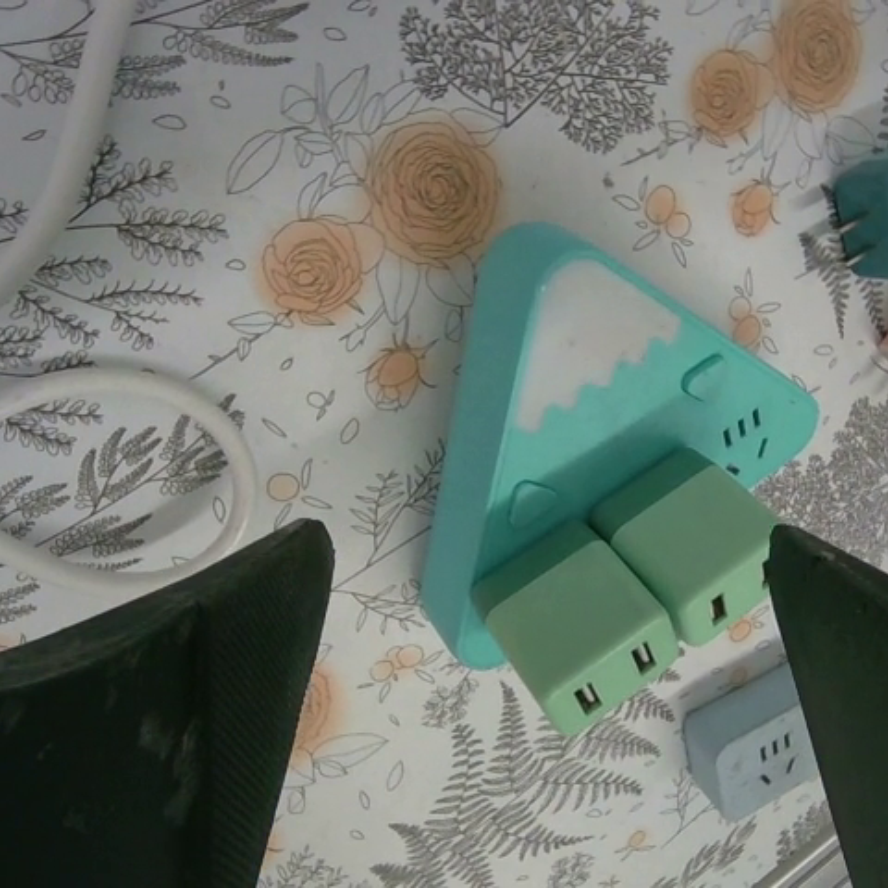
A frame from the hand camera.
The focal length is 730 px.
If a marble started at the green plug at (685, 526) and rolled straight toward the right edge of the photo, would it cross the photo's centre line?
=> No.
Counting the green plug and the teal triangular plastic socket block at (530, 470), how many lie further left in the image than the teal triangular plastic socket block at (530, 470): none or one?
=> None.
